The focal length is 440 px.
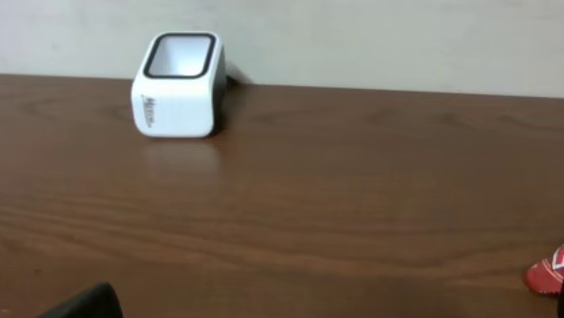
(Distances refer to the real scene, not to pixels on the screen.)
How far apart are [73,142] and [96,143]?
2.6 cm

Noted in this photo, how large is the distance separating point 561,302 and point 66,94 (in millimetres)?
653

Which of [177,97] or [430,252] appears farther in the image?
[177,97]

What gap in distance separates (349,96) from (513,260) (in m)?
0.328

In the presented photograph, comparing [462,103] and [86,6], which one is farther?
[86,6]

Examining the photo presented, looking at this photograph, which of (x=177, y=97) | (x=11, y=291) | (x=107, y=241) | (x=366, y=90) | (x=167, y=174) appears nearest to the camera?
(x=11, y=291)

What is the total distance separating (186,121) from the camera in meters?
0.494

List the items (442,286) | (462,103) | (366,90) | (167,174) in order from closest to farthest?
(442,286)
(167,174)
(462,103)
(366,90)

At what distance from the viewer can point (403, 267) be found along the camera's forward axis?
321 mm

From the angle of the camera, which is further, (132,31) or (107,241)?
(132,31)

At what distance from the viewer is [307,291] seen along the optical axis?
30.9 cm

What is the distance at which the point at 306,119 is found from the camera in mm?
536

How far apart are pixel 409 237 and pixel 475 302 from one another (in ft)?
0.243

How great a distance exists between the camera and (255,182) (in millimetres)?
428

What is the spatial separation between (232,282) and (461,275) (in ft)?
0.549

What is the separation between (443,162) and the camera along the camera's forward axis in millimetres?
438

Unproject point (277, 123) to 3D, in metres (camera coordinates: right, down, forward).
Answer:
(-0.003, -0.043, 0.528)

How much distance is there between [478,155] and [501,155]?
25 mm

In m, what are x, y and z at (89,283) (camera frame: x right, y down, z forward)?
(-0.136, 0.089, 0.329)

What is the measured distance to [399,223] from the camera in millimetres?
364

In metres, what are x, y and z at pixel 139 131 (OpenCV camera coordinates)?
(-0.163, -0.032, 0.526)

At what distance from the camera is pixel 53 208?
409mm

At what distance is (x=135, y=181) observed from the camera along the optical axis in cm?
43.8
